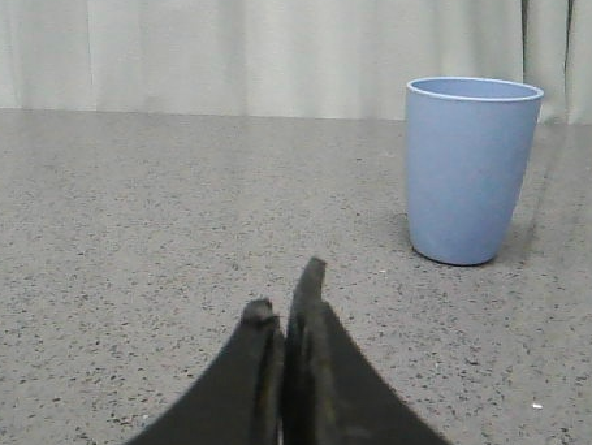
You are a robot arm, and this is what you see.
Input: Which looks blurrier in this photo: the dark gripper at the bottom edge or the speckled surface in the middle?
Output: The dark gripper
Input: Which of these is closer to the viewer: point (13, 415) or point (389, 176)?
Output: point (13, 415)
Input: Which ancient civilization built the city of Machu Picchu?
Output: Machu Picchu was built by the Inca civilization.
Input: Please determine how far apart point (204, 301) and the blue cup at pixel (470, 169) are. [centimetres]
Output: 16.6
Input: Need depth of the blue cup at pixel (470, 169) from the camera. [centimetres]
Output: 36.2
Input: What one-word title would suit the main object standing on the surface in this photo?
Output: Cup
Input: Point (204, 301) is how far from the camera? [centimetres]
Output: 34.5
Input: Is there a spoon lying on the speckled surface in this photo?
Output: No, there isn't
